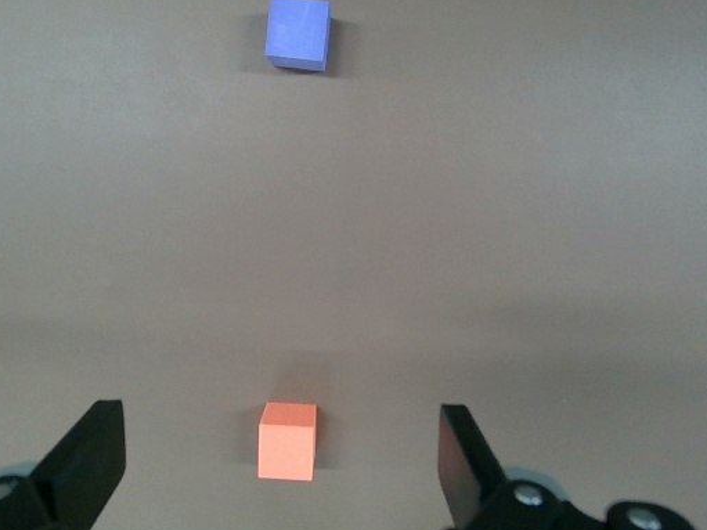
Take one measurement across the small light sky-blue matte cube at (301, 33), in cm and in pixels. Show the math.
Actual size ~ 6.3 cm
Endpoints: (267, 30), (329, 36)
Size in the image = sqrt((329 - 267)**2 + (36 - 30)**2) = 62 px
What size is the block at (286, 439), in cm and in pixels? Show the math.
Actual size ~ 8.2 cm
Endpoints: (285, 479), (288, 403)
Size in the image = sqrt((288 - 285)**2 + (479 - 403)**2) = 76 px
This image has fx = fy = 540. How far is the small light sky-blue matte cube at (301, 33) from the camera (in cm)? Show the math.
Distance from the camera = focal length * actual size / size in the image = 540 * 6.3 / 62 = 54.9 cm
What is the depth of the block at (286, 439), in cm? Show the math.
Distance from the camera = focal length * actual size / size in the image = 540 * 8.2 / 76 = 58.3 cm
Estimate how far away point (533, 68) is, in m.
0.594
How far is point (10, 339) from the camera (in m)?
0.647
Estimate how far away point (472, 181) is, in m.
0.609
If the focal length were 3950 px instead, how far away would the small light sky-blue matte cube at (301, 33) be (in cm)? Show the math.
Distance from the camera = focal length * actual size / size in the image = 3950 * 6.3 / 62 = 401.4 cm
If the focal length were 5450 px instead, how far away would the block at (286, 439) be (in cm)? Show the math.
Distance from the camera = focal length * actual size / size in the image = 5450 * 8.2 / 76 = 588.0 cm
